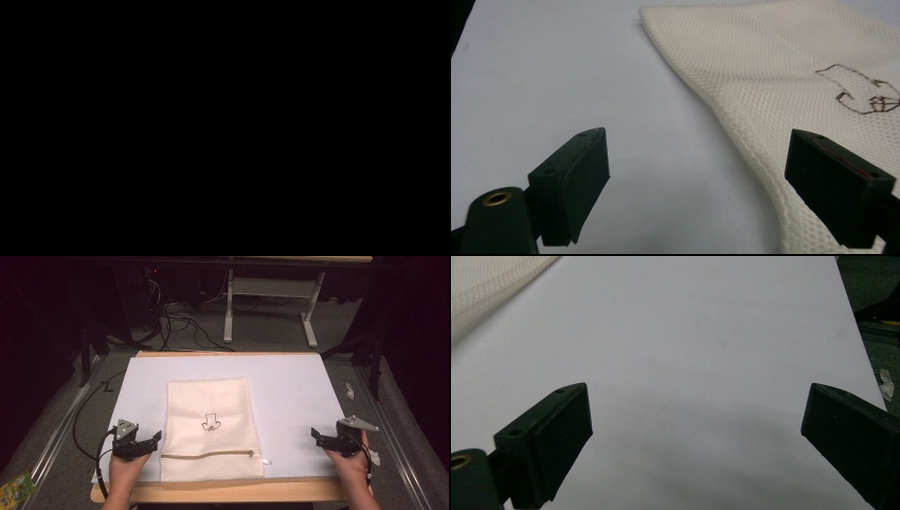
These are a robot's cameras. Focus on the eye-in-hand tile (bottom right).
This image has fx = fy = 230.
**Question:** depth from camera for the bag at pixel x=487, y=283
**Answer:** 24.4cm

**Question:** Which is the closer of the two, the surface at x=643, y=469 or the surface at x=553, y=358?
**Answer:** the surface at x=643, y=469

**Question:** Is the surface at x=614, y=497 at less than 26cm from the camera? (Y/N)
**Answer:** Y

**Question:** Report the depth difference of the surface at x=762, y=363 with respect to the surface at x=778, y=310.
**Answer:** -3.3cm

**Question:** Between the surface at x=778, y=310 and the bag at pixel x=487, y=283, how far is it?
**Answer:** 29.8cm

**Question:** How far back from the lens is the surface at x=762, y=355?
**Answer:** 17.1cm

